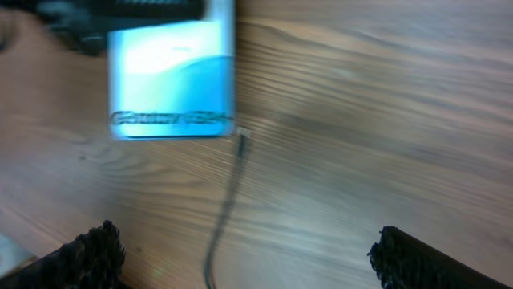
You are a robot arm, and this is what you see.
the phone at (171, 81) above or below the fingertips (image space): Above
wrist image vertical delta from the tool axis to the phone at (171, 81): Up: 3.7 centimeters
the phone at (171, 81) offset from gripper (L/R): Left: 5.6 centimeters
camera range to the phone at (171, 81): 17.4 centimeters
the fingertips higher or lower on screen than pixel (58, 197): Lower
